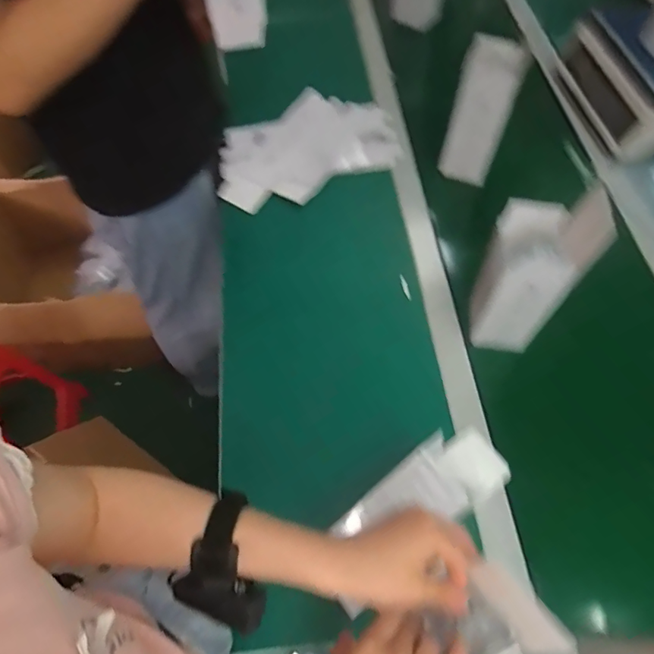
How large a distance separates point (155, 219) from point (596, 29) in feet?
2.741

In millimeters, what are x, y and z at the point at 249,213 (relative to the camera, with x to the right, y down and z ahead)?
(-130, -190, 798)

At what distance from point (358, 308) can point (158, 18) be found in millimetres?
464

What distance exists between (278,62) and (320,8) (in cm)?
18.4

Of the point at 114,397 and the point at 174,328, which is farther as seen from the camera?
the point at 114,397

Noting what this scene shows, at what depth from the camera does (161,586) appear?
0.443 meters

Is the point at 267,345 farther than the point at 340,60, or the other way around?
the point at 340,60

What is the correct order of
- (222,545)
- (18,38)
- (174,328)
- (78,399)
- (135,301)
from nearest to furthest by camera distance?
(222,545), (18,38), (174,328), (135,301), (78,399)

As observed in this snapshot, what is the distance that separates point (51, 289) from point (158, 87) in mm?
1188

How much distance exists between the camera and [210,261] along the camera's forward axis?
0.880m

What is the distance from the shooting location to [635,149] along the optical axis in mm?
786

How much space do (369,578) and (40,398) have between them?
3.936 ft

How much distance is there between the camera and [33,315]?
1.283 metres

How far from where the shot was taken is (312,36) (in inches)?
53.21

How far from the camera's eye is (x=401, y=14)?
1.104 m

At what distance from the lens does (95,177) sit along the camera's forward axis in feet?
2.436

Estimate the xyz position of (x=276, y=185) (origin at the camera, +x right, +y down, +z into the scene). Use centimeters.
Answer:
(-8.5, -24.0, 80.5)

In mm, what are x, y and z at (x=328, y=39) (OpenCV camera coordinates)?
(5, -831, 1376)

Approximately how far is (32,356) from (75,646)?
4.371 ft

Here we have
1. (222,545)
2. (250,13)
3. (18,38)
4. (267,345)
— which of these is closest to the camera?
(222,545)

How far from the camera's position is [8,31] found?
486 mm

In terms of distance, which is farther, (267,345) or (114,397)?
(114,397)

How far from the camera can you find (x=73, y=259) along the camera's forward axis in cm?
161.8
